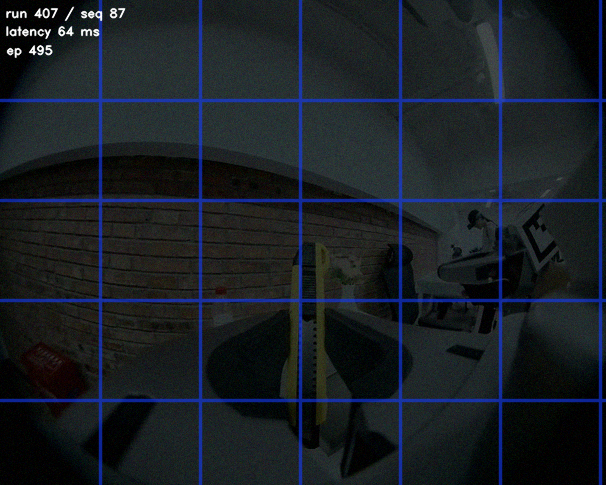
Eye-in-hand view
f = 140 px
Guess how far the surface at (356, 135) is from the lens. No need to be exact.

It's roughly 30 inches from the lens.

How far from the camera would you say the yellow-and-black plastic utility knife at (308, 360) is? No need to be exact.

3 inches or so.

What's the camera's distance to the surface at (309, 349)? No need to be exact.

Approximately 4 inches.

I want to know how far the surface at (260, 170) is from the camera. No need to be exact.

About 23 inches.

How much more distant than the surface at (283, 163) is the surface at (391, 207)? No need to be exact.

The surface at (391, 207) is 18 inches farther back.

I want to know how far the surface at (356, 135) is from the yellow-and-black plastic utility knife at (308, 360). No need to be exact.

Estimated: 42 inches.

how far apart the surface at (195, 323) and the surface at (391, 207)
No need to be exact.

Around 52 inches.

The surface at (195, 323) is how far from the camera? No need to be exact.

Estimated at 16 inches.

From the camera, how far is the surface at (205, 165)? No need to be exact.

I'd estimate 18 inches.

